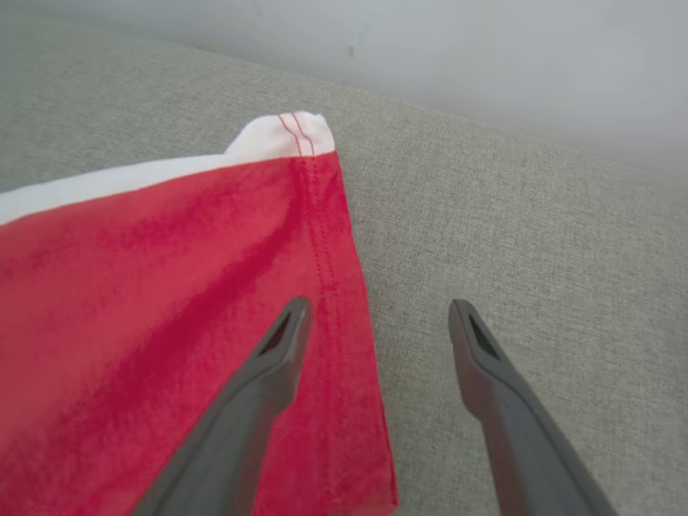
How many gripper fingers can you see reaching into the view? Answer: Two gripper fingers are visible.
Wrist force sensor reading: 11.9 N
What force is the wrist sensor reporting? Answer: 11.9 N
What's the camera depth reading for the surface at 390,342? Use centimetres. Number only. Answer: 14.1
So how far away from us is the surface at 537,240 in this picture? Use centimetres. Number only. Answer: 15.8
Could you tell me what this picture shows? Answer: It shows a piece of red and white fabric lying on a grey textured surface, with the two dark fingers of a gripper reaching in from the bottom.
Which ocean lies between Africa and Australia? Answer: The Indian Ocean lies between Africa and Australia.
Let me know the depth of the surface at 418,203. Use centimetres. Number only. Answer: 17.2
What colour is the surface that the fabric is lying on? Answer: The surface under the fabric is grey.
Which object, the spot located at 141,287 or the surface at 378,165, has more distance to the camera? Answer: surface at 378,165
